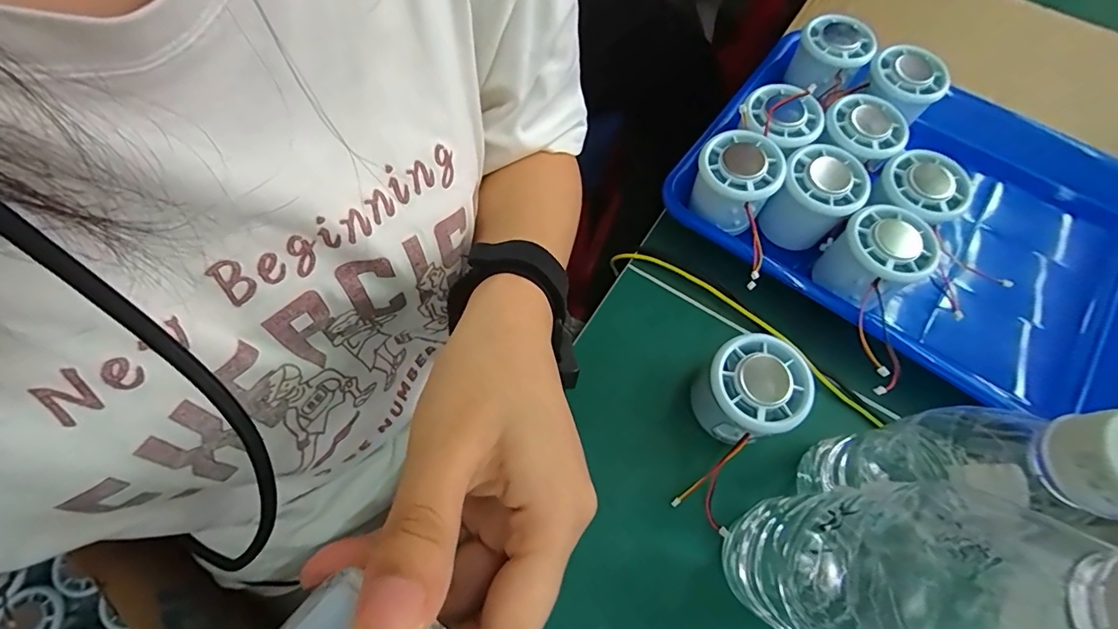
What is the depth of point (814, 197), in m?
0.33
